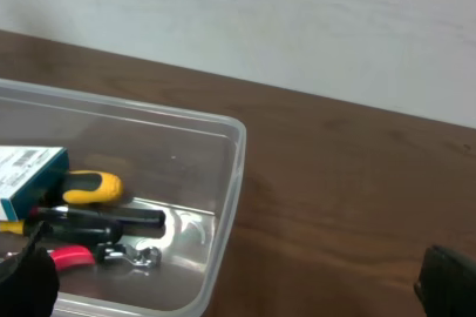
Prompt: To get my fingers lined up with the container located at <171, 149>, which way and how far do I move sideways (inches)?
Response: 2.2in left

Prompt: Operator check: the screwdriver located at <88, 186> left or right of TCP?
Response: left

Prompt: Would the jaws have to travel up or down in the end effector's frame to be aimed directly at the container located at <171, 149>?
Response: down

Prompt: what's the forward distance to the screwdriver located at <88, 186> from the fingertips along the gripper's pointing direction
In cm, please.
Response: 20.6cm

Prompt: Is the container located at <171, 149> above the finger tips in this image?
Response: yes

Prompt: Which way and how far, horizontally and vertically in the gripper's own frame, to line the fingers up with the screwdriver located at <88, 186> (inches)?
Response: 5.0in left, 4.0in down

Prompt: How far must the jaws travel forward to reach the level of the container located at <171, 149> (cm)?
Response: 22.3cm

